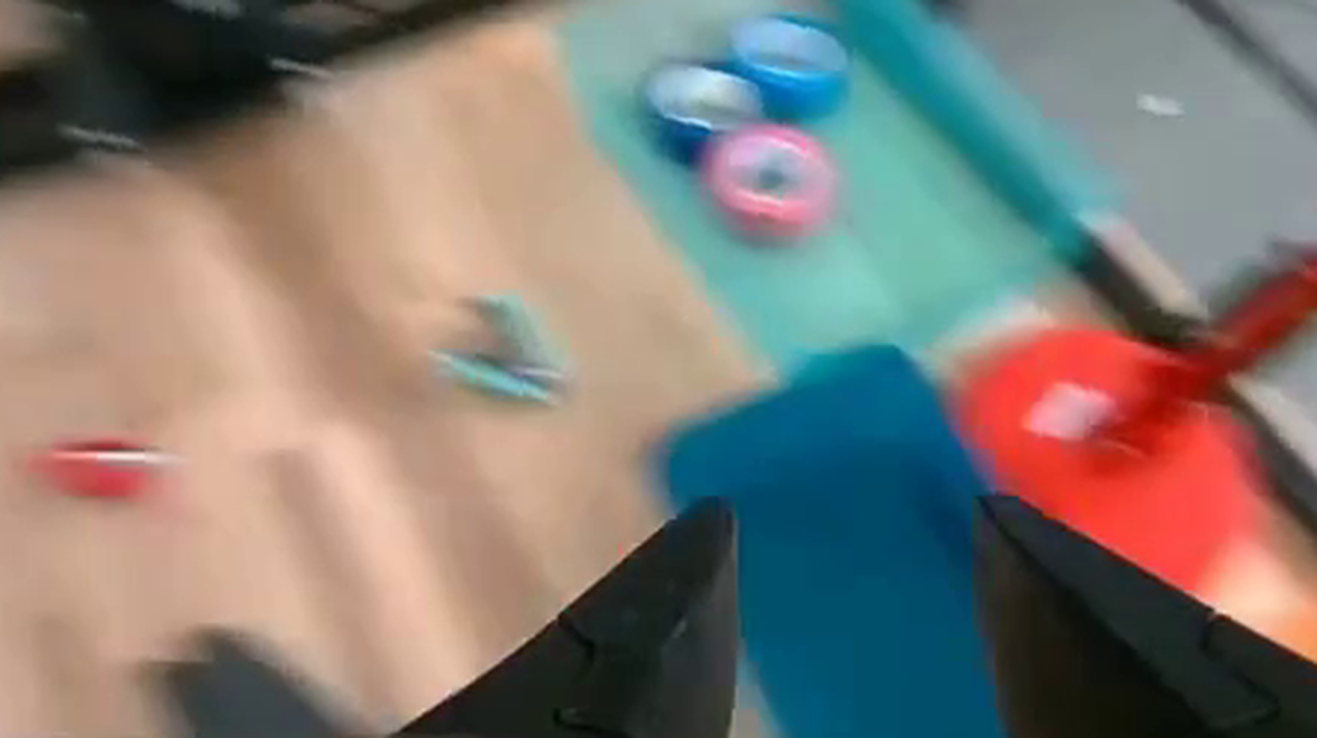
Is the pink roll @ 769,172 narrow enough for gripper fingers that max out at 5 inches?
a) Yes b) No
-> a
In the photo, compared with the pink roll @ 769,172, is the blue roll @ 789,51 down or up?
a) up b) down
-> a
